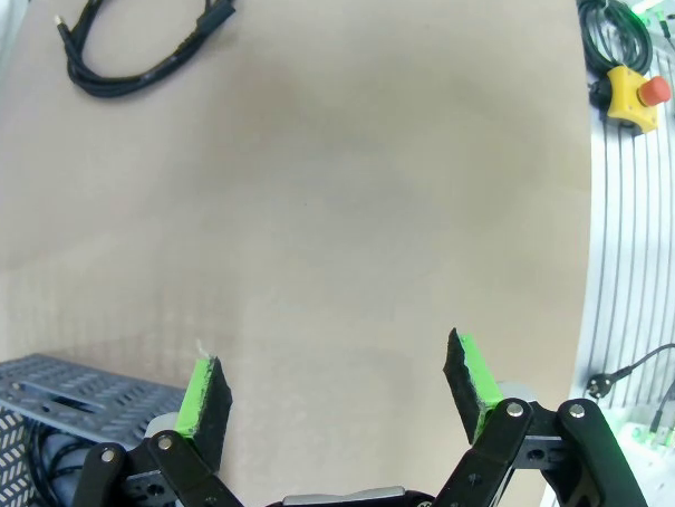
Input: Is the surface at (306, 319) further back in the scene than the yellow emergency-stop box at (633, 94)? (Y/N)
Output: N
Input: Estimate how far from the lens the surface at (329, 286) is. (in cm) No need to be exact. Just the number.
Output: 31
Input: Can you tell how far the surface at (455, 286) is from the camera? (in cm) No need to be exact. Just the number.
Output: 31
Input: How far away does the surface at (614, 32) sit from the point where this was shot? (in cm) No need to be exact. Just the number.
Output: 46
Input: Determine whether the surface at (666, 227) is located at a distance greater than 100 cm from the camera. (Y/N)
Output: N
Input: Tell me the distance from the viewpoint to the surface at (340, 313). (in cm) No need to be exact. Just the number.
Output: 31
